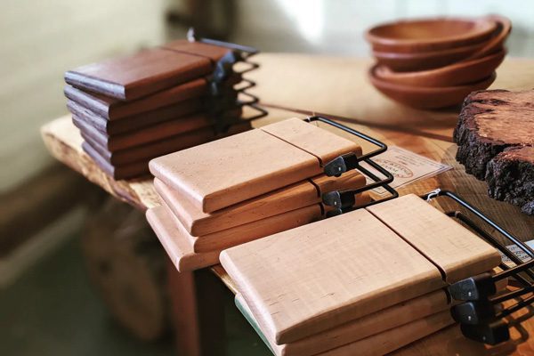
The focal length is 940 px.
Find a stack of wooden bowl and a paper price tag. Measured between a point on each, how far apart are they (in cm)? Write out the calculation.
Stack of wooden bowl: at (437, 58), depth ≈ 118.2 cm
Paper price tag: at (405, 167), depth ≈ 105.7 cm
Offset across the image ≈ 15.0 cm
Depth offset = 118.2 - 105.7 = 12.5 cm
Straight-line distance = √(offset across the image² + depth offset²) = √(15.0² + 12.5²) = 19.5 cm
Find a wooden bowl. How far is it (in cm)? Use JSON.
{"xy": [445, 73], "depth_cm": 117.6}
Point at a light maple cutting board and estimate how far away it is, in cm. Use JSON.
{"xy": [351, 267], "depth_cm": 79.8}
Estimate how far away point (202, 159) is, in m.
0.94
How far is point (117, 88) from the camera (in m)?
1.06
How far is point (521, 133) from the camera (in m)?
0.94
